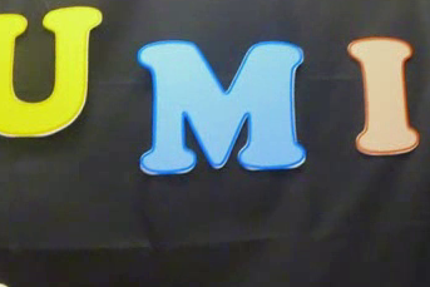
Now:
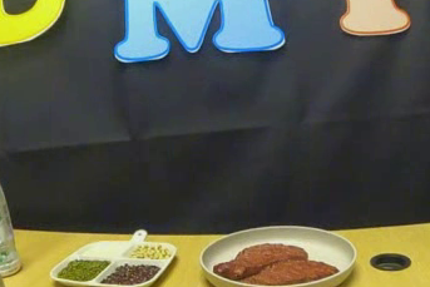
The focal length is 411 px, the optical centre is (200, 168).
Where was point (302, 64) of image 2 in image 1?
[316, 180]
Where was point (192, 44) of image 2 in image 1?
[218, 160]
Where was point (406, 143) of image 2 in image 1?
[395, 249]
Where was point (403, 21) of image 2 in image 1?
[412, 141]
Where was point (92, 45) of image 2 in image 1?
[111, 145]
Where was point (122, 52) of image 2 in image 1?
[147, 163]
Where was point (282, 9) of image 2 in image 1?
[306, 125]
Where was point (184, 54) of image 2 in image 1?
[209, 169]
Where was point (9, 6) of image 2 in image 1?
[21, 90]
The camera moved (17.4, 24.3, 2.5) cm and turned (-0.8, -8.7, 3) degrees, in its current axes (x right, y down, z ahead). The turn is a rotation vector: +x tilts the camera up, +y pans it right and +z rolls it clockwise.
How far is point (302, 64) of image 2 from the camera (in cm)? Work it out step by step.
Same point in image 1: (316, 180)
Lens distortion: too large to triangulate
Depth ≈ 78.5 cm
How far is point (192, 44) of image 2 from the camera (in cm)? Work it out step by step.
Same point in image 1: (218, 160)
Lens distortion: too large to triangulate
Depth ≈ 79.3 cm
